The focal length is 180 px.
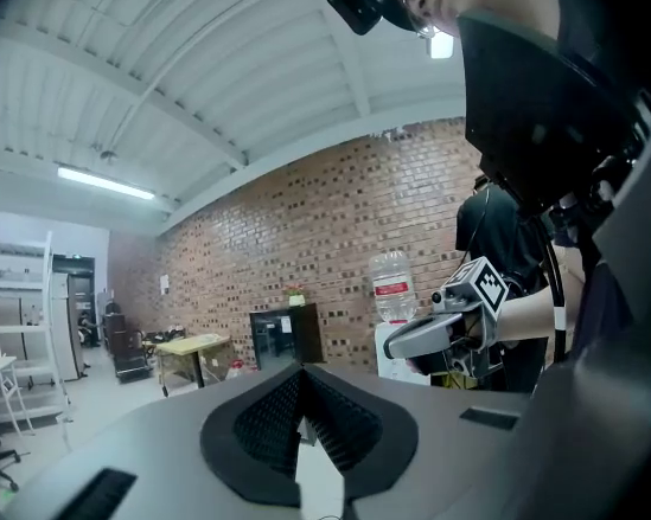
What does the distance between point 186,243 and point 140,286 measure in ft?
6.712

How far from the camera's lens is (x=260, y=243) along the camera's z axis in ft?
5.625

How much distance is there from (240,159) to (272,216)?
3.057ft

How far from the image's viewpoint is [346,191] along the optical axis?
1.515m

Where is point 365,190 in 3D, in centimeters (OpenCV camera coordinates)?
(34.8, -59.1, 147.2)

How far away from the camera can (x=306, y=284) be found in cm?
153.4

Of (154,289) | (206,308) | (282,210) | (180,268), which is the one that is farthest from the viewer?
(154,289)

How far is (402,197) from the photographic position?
1.385m

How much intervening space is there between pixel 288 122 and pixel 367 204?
49.99 inches

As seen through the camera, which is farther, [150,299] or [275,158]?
[150,299]

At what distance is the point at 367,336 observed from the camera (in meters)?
1.354

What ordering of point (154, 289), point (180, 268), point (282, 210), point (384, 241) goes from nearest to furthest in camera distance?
1. point (384, 241)
2. point (282, 210)
3. point (180, 268)
4. point (154, 289)

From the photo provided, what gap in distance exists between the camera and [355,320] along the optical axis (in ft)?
4.575

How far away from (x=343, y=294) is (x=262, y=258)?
0.856 m

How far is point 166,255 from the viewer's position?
2.256 meters

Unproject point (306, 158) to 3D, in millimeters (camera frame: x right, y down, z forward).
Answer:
(-169, -1027, 1665)

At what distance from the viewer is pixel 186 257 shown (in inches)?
81.37

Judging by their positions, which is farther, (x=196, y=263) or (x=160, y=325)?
(x=160, y=325)

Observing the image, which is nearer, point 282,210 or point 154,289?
point 282,210

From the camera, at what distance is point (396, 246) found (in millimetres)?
1368

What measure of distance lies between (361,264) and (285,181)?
3.648 ft

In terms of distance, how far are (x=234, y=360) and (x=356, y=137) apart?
266.4 cm

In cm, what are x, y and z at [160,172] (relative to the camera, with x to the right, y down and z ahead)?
(-212.0, -121.2, 164.6)
